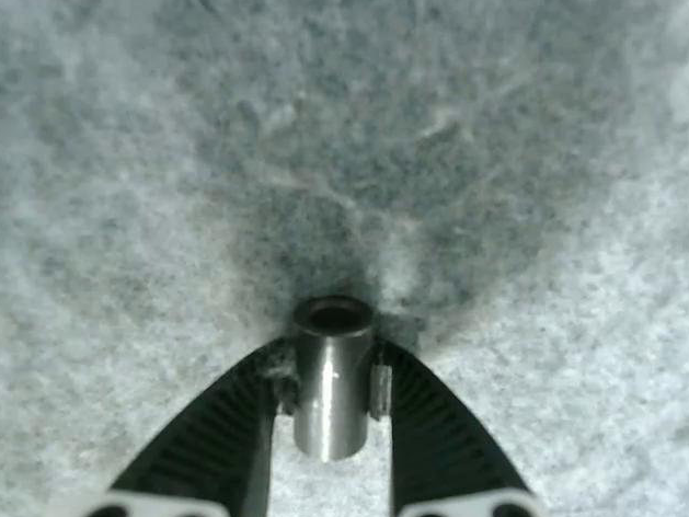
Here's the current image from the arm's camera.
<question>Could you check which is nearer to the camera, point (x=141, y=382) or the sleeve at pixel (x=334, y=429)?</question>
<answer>The sleeve at pixel (x=334, y=429) sits closer.</answer>
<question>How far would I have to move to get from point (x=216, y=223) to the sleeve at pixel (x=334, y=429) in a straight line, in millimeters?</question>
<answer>About 59 mm apart.</answer>
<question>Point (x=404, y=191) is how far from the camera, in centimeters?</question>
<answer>Roughly 12.3 cm from the viewpoint.</answer>
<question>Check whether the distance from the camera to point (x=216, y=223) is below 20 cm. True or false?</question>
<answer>true</answer>
